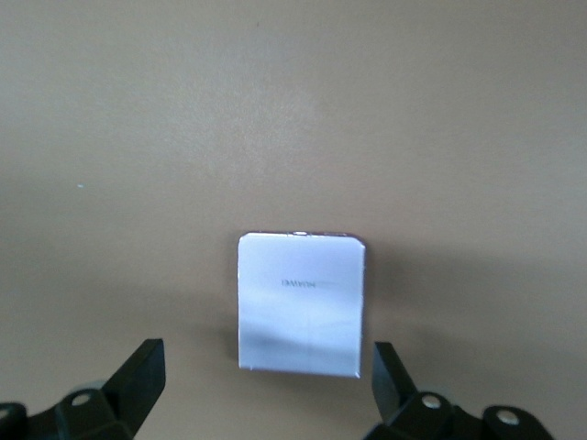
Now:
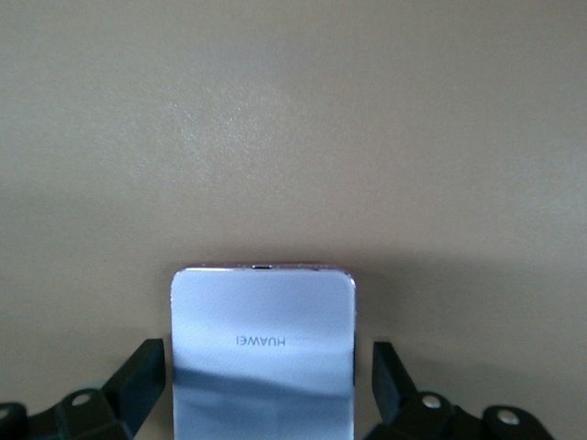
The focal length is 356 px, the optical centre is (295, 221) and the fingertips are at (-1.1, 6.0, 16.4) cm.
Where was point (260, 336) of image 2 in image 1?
[298, 281]
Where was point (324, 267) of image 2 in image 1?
[343, 235]
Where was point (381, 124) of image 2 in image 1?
[391, 121]
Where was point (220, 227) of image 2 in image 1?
[271, 206]
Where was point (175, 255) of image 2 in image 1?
[239, 224]
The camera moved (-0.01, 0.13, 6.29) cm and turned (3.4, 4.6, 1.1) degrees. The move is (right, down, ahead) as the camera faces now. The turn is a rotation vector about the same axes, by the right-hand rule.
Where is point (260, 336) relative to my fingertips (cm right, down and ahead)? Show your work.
In image 1: (298, 281)
Lens distortion: small
Corrected for the turn = (298, 281) rotated by (-3.4, -4.6, -1.1) degrees = (271, 303)
Parallax in y = 303 − 336 = -33 px
Pixels from centre = 303 − 221 = 82 px
Depth = (focal length × move down − pixels from centre × move ahead) / parallax = (356 × 0.13 − 82 × 6.29) / (-33) = (46.28 − 515.78) / (-33) = -469.5 / (-33) = 14.2 cm
Right of the camera = (x − centre x) × depth / focal length = (260 − 295) × 14.2 / 356 = -1.4 cm
Down from the camera = (y − centre y) × depth / focal length = (336 − 221) × 14.2 / 356 = 4.6 cm
From the fingertips = (right, down, depth) − fingertips = (-1.4, 4.6, 14.2) − (-1.1, 6.0, 16.4) = (-0.3, -1.4, -2.2) cm
Between the fingers? maybe
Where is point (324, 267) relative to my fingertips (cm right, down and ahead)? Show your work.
In image 1: (343, 235)
Lens distortion: small
Corrected for the turn = (343, 235) rotated by (-3.4, -4.6, -1.1) degrees = (315, 255)
Parallax in y = 255 − 267 = -12 px
Pixels from centre = 255 − 221 = 34 px
Depth = (focal length × move down − pixels from centre × move ahead) / parallax = (356 × 0.13 − 34 × 6.29) / (-12) = (46.28 − 213.86) / (-12) = -167.58 / (-12) = 14.0 cm
Right of the camera = (x − centre x) × depth / focal length = (324 − 295) × 14.0 / 356 = 1.1 cm
Down from the camera = (y − centre y) × depth / focal length = (267 − 221) × 14.0 / 356 = 1.8 cm
From the fingertips = (right, down, depth) − fingertips = (1.1, 1.8, 14.0) − (-1.1, 6.0, 16.4) = (2.2, -4.2, -2.4) cm
Between the fingers? no
